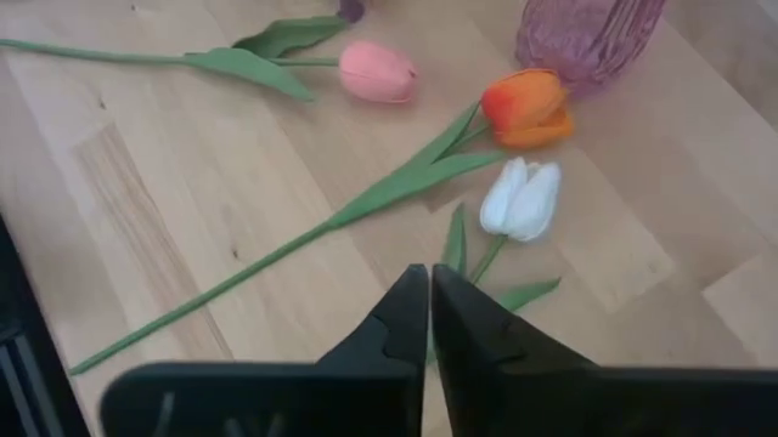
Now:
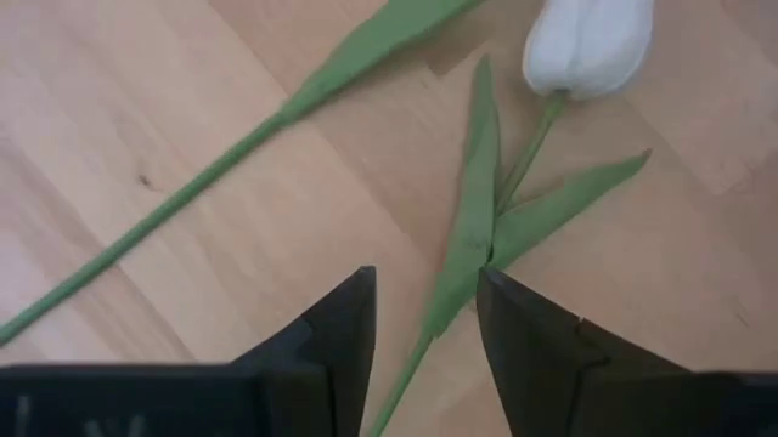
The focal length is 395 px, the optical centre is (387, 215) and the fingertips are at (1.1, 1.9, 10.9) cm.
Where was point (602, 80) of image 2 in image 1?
[523, 233]
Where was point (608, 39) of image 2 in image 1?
[525, 211]
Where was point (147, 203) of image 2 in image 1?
[234, 268]
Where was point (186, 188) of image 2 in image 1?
[260, 262]
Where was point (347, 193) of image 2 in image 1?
[362, 278]
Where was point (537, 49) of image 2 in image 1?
[487, 209]
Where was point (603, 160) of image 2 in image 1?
[532, 279]
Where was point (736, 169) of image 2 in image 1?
[622, 296]
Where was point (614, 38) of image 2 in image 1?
[529, 211]
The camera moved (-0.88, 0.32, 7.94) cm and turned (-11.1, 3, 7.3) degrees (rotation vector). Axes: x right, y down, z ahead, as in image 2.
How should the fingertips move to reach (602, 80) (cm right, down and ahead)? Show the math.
Same point in image 1: (523, 233)
Lens distortion: small
Corrected for the turn = (523, 233) rotated by (11.1, -3, -7.3) degrees = (498, 140)
Disparity in x = 498 - 602 = -104 px
Pixels from centre = 498 - 387 = 111 px
Depth = (focal length * move right - pixels from centre * move ahead) / disparity = (395 * (-0.88) - 111 * 7.94) / (-104) = (-347.6 - 881.34) / (-104) = -1228.94 / (-104) = 11.8 cm
Right of the camera = (x - centre x) * depth / focal length = (602 - 387) * 11.8 / 395 = 6.4 cm
Down from the camera = (y - centre y) * depth / focal length = (80 - 215) * 11.8 / 395 = -4.0 cm
Offset = (right, down, depth) - fingertips = (6.4, -4.0, 11.8) - (1.1, 1.9, 10.9) = (5.3, -5.9, 0.9) cm
Would closing now pinch that exact spot? no
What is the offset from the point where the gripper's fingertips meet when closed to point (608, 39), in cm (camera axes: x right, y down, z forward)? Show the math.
Same point in image 1: (525, 211)
Lens distortion: small
Corrected for the turn = (525, 211) rotated by (11.1, -3, -7.3) degrees = (499, 118)
Disparity in x = 499 - 608 = -109 px
Pixels from centre = 499 - 387 = 112 px
Depth = (focal length * move right - pixels from centre * move ahead) / disparity = (395 * (-0.88) - 112 * 7.94) / (-109) = (-347.6 - 889.28) / (-109) = -1236.88 / (-109) = 11.3 cm
Right of the camera: about 6.4 cm
Down from the camera: about -5.2 cm
Offset = (right, down, depth) - fingertips = (6.4, -5.2, 11.3) - (1.1, 1.9, 10.9) = (5.3, -7.1, 0.4) cm
Would closing now pinch that exact spot? no
